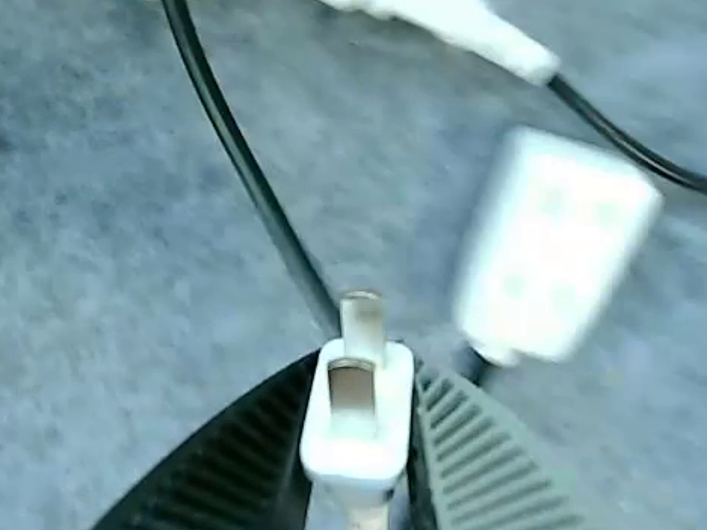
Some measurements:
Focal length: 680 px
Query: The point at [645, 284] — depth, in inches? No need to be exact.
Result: 7 in
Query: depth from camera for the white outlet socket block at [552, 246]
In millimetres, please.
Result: 144 mm
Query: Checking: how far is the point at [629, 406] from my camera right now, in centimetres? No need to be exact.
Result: 18 cm
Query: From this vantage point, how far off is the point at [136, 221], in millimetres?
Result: 168 mm
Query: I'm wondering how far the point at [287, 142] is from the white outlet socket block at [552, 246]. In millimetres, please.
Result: 64 mm
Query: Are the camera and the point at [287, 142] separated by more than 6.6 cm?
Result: yes
